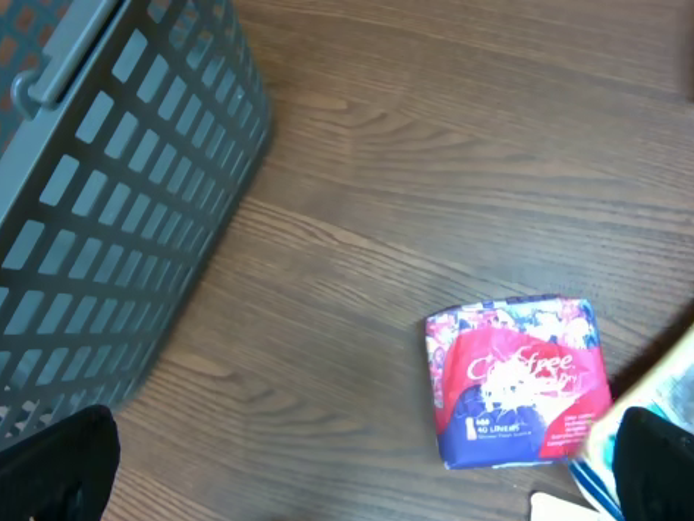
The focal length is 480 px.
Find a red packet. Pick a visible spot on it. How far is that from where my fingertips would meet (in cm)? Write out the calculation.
Where the fingertips would meet: pixel (353, 433), depth: about 9.5 cm
Red packet: pixel (518, 377), depth: about 35.3 cm
Forward = object depth - fingertip depth = 35.3 - 9.5 = 25.8 cm
Right of the fingertips: about 12.0 cm
Down from the fingertips: about 5.0 cm
Total distance = sqrt(forward^2 + right^2 + down^2) = sqrt(25.8^2 + 12.0^2 + 5.0^2) = 28.9 cm
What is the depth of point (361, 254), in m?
0.45
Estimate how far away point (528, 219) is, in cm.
43.1
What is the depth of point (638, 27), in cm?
44.4
